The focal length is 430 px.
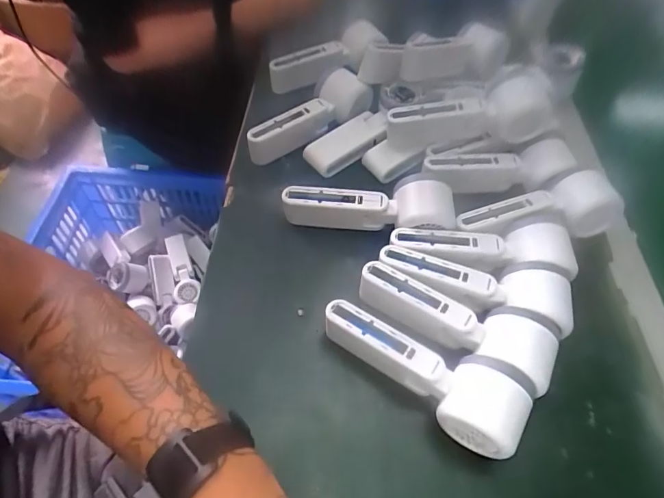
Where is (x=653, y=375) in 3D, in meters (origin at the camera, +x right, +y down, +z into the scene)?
(0.275, 0.108, 0.367)

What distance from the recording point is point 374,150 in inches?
18.34

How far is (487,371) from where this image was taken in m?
0.308

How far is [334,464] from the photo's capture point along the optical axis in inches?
12.46

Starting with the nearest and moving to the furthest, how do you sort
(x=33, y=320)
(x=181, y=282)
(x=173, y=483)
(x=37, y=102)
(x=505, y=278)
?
1. (x=173, y=483)
2. (x=33, y=320)
3. (x=505, y=278)
4. (x=181, y=282)
5. (x=37, y=102)

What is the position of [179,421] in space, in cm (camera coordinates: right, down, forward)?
(-9.7, 10.9, 27.1)

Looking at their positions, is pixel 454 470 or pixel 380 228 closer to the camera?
pixel 454 470

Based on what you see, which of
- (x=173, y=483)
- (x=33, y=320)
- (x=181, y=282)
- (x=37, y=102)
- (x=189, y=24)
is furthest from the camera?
(x=37, y=102)

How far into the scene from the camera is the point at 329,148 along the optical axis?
477mm

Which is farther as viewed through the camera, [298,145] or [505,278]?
[298,145]

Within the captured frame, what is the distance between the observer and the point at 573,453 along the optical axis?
0.334m

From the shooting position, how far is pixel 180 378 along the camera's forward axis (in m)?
0.296

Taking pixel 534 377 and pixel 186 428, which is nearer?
pixel 186 428

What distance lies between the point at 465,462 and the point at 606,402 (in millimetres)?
134

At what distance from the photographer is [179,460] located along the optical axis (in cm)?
25.4

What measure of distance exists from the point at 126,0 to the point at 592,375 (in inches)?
25.95

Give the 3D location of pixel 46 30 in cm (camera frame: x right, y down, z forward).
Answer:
(-74.4, -57.1, 111.8)

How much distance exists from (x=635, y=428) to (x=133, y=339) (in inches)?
15.57

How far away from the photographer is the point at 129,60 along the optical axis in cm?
60.8

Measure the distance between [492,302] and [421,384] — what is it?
95 millimetres

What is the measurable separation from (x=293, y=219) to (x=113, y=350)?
0.202 meters

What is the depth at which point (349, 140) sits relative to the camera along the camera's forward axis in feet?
1.568

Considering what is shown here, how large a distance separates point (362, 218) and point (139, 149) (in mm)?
629
